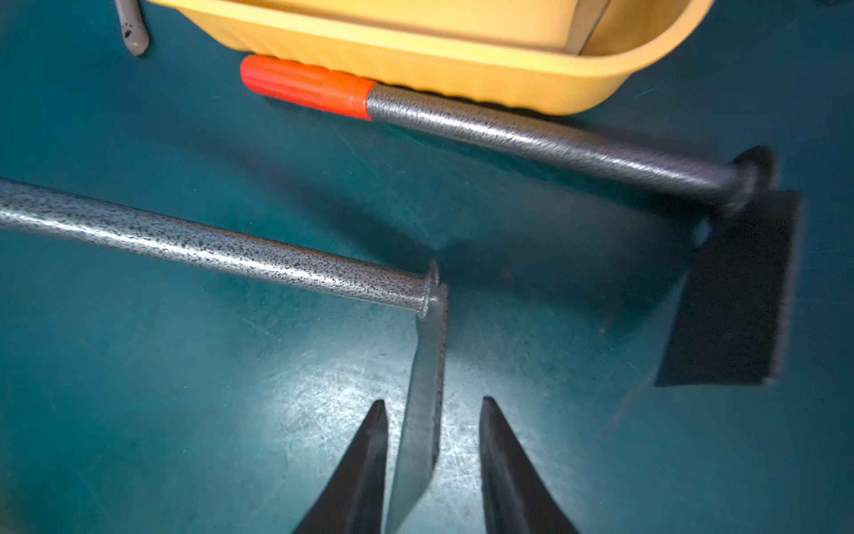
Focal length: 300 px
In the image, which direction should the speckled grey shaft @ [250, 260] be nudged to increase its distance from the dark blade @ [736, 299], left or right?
Left.

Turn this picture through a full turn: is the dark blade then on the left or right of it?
Right.

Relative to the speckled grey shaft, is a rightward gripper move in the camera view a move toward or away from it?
Away from.

